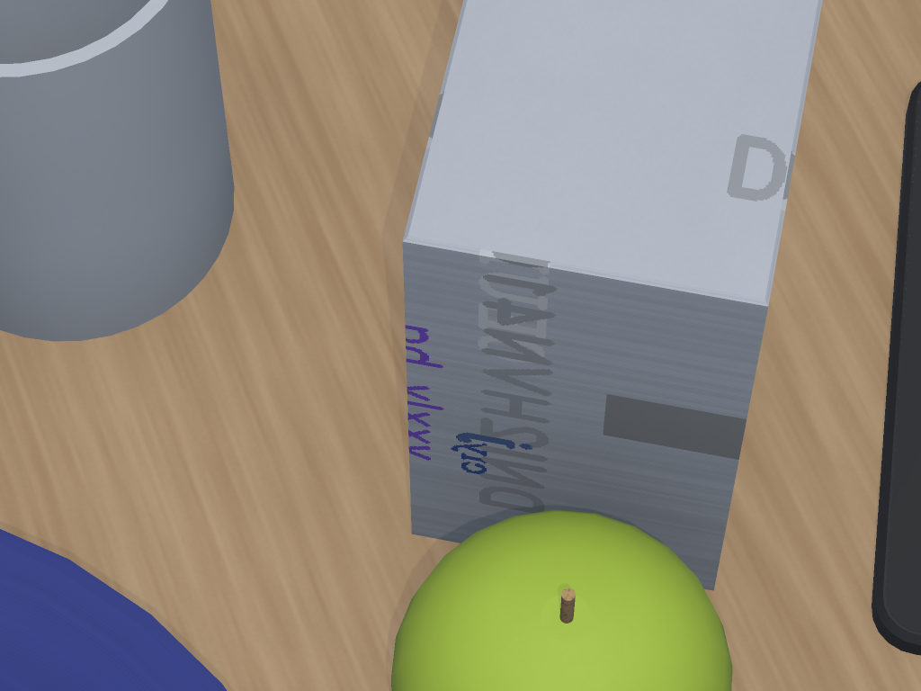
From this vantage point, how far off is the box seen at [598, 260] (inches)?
19.3 inches.

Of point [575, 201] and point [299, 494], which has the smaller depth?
Point [575, 201].

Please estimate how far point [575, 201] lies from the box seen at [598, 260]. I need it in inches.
0.5 inches.

